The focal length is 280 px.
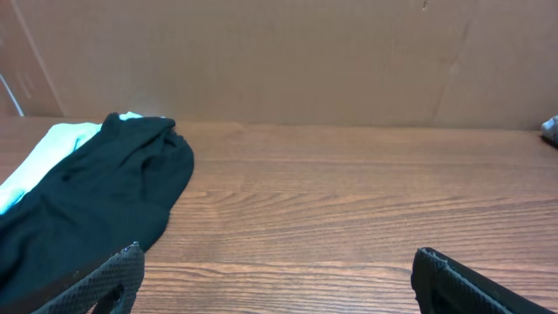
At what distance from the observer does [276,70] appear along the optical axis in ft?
1.829

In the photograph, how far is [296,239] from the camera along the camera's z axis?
0.332m

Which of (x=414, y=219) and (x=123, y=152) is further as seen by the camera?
(x=123, y=152)

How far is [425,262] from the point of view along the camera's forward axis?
88 millimetres

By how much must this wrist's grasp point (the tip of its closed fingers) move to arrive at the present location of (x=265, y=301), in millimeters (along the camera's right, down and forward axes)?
(-13, 100, 167)

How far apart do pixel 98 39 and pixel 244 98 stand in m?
0.286

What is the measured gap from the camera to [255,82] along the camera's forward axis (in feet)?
1.871

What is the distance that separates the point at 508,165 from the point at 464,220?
0.226m

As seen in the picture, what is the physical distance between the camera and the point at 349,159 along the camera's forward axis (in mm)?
501

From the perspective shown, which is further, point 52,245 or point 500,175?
point 500,175

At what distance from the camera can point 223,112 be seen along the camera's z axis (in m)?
0.607

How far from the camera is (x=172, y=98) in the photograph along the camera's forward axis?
585 mm

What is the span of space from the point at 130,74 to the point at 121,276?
1.866 ft

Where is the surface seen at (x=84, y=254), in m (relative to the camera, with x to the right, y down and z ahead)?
(-0.192, 0.095, 0.275)

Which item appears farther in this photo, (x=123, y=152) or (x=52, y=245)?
(x=123, y=152)

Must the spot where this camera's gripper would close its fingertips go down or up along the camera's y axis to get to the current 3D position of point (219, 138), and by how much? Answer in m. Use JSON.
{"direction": "up", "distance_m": 0.071}

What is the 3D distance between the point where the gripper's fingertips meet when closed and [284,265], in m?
0.219

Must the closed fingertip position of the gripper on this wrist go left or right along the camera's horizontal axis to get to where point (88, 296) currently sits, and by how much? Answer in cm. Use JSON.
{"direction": "left", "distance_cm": 4.6}

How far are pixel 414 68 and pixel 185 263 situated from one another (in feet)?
1.792

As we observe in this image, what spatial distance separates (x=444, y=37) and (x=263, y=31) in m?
0.346

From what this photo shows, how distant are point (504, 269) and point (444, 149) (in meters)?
0.289

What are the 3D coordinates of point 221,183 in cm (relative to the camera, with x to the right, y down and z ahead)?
(-8.6, 3.9, 42.1)

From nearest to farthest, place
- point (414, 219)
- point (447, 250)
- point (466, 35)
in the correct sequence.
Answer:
point (447, 250) < point (414, 219) < point (466, 35)

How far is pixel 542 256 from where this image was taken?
1.056ft

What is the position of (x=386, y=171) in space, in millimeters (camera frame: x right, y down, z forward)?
(177, 23, 470)

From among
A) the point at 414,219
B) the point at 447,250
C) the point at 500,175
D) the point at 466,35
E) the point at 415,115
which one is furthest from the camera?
the point at 415,115

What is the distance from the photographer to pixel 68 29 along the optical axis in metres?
0.504
